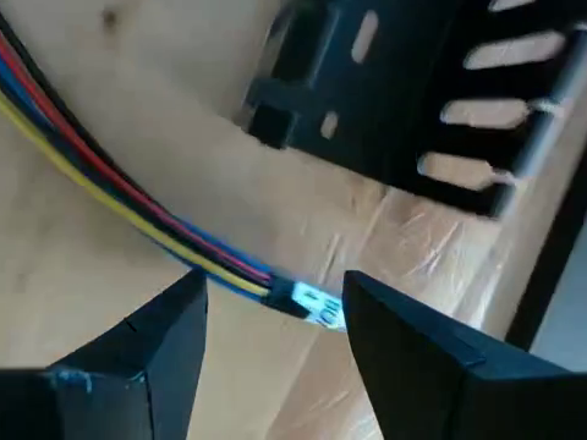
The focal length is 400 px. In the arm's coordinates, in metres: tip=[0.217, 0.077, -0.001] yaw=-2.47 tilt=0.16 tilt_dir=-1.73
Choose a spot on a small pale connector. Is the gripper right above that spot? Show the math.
Small pale connector: pixel (313, 301)
Where the gripper would land: (269, 271)
Gap right in the image ≈ 0.014 m
Gap up in the image ≈ -0.010 m
Image right, in the arm's axes = (cos(yaw), sin(yaw)) = (cos(-2.47), sin(-2.47)) = (-0.783, -0.622)
Image up, in the arm's axes = (-sin(yaw), cos(yaw)) = (0.622, -0.783)
Move = gap right * image right + gap up * image up = 0.014 * (-0.783, -0.622) + (-0.010) * (0.622, -0.783) = (-0.017, -0.001) m
Goal = tip + move = (0.217, 0.077) + (-0.017, -0.001) = (0.200, 0.076) m
Length of the move = sqrt((-0.017)^2 + (-0.001)^2) = 0.017 m
Lined up (within 0.02 m)? 0.017 < 0.02, so yes
